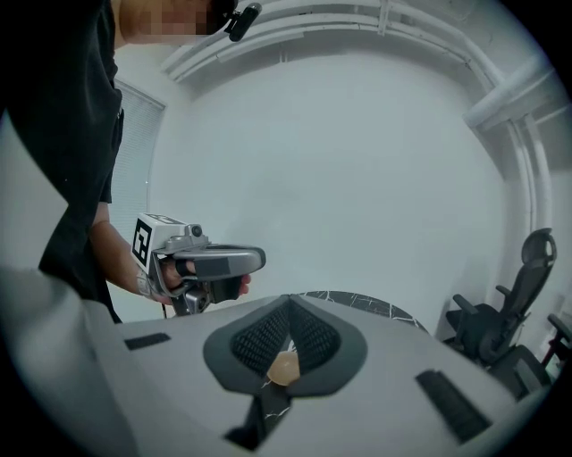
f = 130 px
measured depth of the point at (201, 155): 97.4 centimetres
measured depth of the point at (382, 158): 68.1 centimetres
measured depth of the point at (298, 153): 80.2 centimetres
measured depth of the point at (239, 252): 14.2 centimetres
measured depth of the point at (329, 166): 76.5 centimetres
